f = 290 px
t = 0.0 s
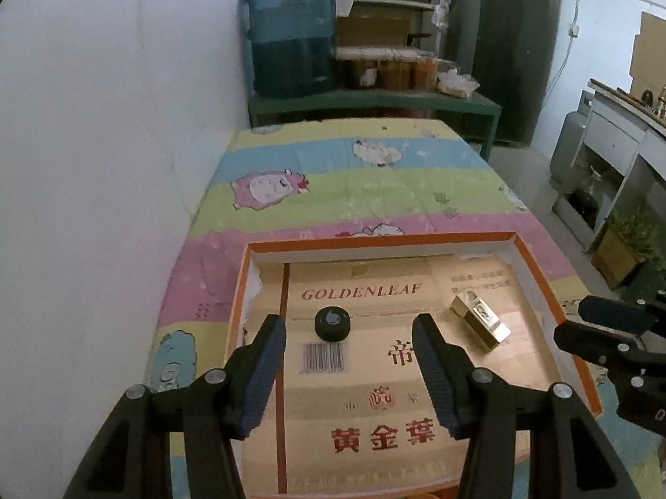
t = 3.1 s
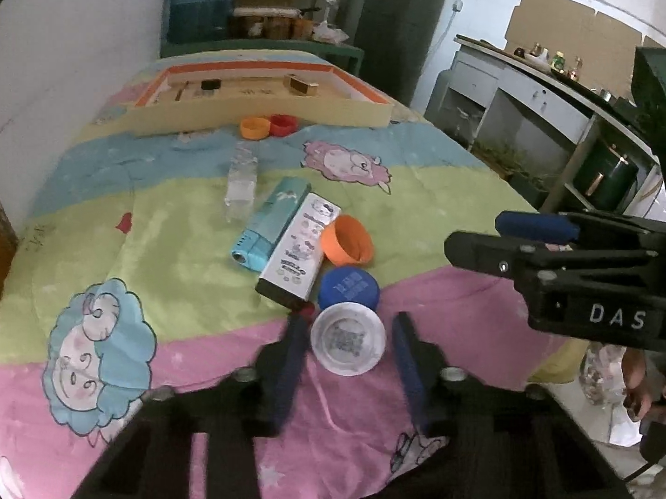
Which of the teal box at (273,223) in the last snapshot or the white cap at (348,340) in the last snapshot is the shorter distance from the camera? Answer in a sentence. When the teal box at (273,223) in the last snapshot and the white cap at (348,340) in the last snapshot are compared by distance to the camera, the closer is the white cap.
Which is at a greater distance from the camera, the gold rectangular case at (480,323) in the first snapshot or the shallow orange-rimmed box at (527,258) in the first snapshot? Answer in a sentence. Ranking the gold rectangular case at (480,323) in the first snapshot and the shallow orange-rimmed box at (527,258) in the first snapshot by depth, the farther comes out as the shallow orange-rimmed box.
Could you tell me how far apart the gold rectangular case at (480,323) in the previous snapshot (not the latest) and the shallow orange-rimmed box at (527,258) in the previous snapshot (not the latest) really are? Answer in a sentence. The real-world distance between the gold rectangular case at (480,323) in the previous snapshot (not the latest) and the shallow orange-rimmed box at (527,258) in the previous snapshot (not the latest) is approximately 4.4 in.
